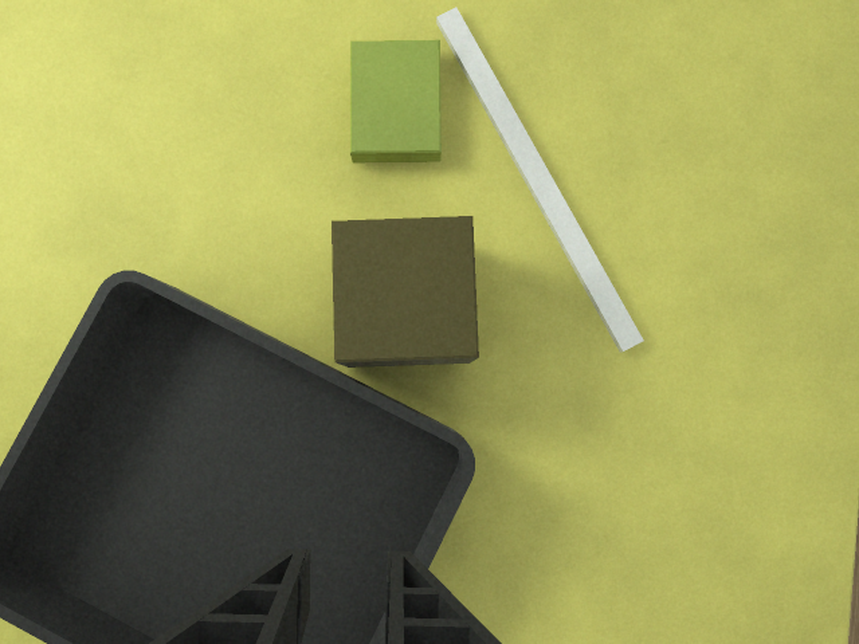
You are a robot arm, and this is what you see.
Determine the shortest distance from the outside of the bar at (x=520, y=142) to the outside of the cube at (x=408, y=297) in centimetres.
4.0 cm
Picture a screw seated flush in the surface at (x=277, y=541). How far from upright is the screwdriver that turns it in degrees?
0 degrees
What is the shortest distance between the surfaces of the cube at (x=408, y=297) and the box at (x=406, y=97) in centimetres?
4.1 cm
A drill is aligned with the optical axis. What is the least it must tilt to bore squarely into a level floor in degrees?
6 degrees
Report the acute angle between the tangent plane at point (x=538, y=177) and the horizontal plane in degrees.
0 degrees
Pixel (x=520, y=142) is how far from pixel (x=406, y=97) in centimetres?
5.8 cm
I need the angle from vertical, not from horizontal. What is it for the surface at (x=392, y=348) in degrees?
90 degrees
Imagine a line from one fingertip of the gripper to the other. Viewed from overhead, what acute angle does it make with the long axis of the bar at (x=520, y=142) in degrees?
61 degrees
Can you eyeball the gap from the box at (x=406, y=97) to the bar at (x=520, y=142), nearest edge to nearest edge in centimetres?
0.6 cm
